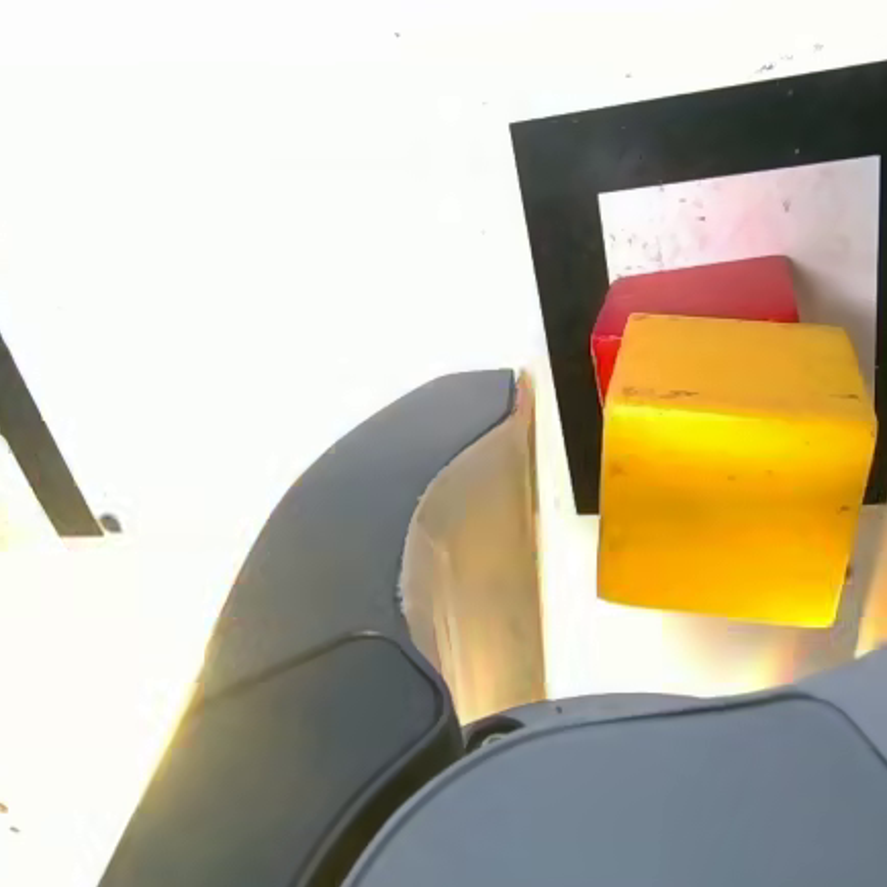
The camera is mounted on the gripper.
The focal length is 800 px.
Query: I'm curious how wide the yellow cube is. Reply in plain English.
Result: I'd put it at 3.9 centimetres.
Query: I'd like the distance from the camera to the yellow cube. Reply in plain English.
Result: I'd say 11.8 centimetres.
